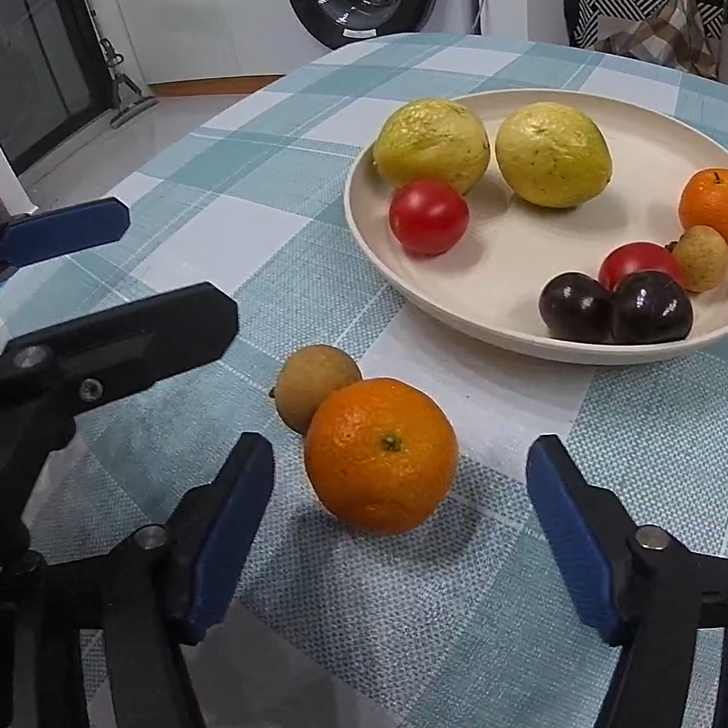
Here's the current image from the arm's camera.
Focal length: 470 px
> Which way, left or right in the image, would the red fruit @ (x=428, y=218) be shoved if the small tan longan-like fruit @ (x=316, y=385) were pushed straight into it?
right
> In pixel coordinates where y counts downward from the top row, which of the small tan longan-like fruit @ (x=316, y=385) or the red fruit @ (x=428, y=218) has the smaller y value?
the red fruit
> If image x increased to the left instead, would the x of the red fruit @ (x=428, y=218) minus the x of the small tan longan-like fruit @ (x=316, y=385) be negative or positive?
negative
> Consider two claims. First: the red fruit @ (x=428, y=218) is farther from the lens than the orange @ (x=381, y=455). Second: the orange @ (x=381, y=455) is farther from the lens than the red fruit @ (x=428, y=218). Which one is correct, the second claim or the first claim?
the first claim
